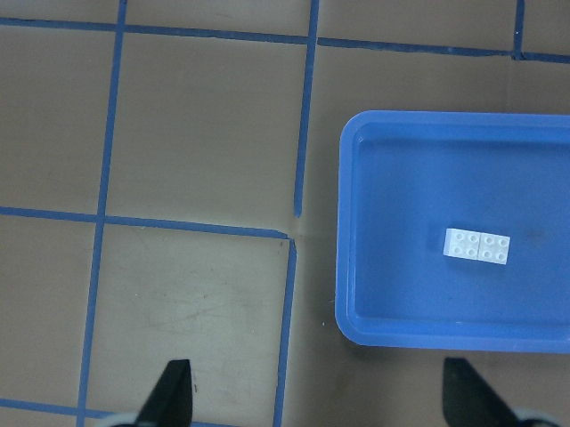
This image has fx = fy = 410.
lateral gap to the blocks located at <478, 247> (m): right 0.203
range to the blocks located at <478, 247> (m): 0.471
